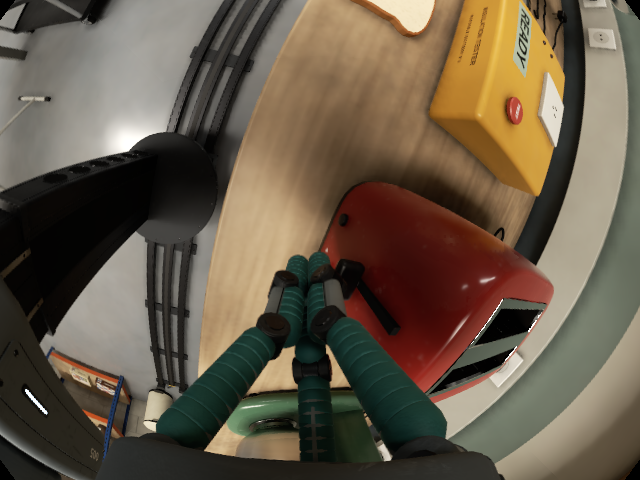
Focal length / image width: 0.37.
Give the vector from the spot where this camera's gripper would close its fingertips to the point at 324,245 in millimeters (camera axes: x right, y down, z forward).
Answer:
(13, -18, 94)

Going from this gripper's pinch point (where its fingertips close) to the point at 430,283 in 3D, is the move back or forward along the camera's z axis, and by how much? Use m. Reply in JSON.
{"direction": "back", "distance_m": 0.040}

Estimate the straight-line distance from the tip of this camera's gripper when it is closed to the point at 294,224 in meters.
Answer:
0.105

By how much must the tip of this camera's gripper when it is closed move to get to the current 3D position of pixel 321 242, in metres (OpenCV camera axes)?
(0.009, -0.021, 0.105)

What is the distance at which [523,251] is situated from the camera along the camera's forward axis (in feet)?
1.322

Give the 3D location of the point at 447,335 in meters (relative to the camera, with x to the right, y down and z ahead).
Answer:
(0.072, 0.054, 0.111)

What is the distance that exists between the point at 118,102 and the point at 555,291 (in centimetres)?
163.3

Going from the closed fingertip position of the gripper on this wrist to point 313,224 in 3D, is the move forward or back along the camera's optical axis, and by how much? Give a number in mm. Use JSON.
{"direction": "forward", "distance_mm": 101}

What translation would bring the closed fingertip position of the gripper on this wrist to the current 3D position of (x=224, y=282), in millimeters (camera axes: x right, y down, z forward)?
(-109, 28, 101)

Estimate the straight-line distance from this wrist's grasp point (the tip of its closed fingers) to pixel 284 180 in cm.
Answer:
11.5

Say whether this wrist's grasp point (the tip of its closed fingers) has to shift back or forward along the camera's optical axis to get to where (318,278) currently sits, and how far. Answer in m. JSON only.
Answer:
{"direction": "back", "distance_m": 0.039}

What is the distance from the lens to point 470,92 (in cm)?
17.1

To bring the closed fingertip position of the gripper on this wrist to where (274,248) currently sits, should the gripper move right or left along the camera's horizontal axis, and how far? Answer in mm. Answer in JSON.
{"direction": "left", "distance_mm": 45}

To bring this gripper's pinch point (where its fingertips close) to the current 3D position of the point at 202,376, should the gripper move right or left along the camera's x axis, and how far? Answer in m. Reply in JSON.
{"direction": "left", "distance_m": 0.030}

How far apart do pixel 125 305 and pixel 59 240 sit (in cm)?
122.6

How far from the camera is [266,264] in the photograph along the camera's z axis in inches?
10.67

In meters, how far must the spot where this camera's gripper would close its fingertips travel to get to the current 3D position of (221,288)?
0.158

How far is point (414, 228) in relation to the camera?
153 millimetres

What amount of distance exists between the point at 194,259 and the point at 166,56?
1.035 m

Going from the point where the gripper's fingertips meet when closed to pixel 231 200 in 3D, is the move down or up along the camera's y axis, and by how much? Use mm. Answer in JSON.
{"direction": "up", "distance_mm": 65}
